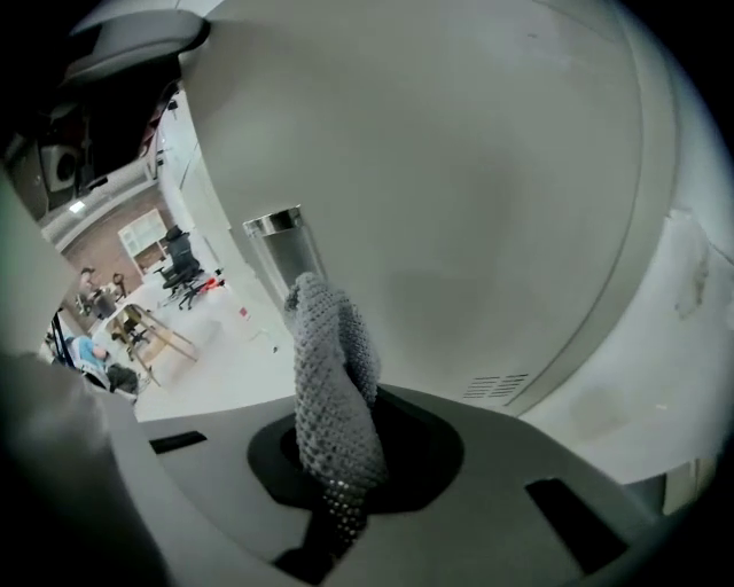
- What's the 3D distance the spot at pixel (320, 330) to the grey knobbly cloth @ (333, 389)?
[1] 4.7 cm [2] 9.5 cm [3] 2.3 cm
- [3] 2.3 cm
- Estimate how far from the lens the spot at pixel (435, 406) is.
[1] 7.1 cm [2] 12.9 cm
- [1] 7.1 cm
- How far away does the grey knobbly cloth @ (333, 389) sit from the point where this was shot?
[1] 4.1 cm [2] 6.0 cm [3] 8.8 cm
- [2] 6.0 cm
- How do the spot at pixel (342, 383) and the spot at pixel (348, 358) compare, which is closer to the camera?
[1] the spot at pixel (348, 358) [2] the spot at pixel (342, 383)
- [2] the spot at pixel (342, 383)
